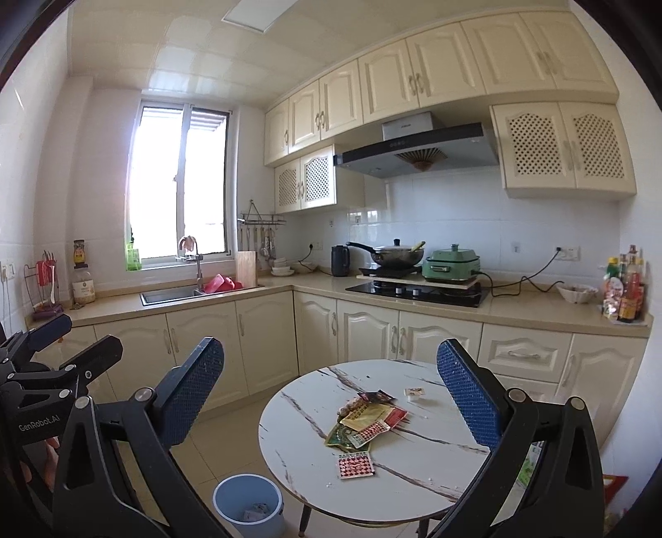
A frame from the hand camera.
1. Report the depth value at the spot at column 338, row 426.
Around 48.4cm
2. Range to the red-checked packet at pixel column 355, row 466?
Around 36.8cm
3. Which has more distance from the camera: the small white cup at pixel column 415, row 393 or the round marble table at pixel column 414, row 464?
The small white cup
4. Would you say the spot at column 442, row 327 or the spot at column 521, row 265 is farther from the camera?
The spot at column 521, row 265
